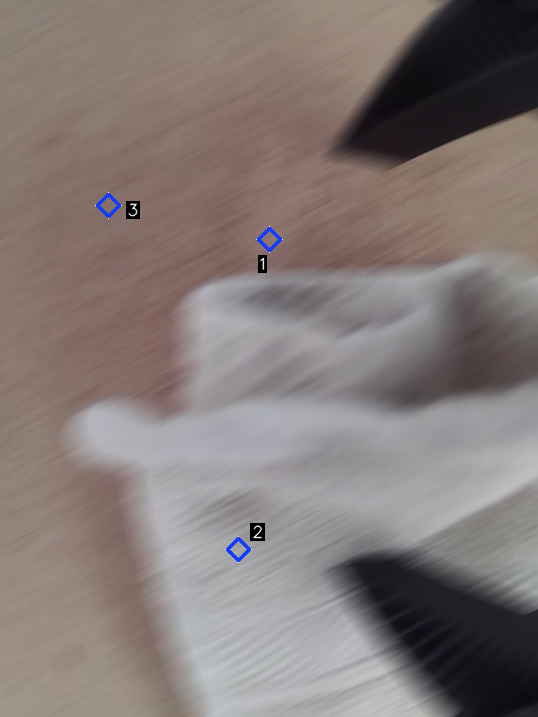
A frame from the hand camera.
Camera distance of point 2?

12.8 cm.

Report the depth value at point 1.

12.9 cm.

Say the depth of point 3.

13.1 cm.

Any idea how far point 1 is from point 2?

6.7 cm.

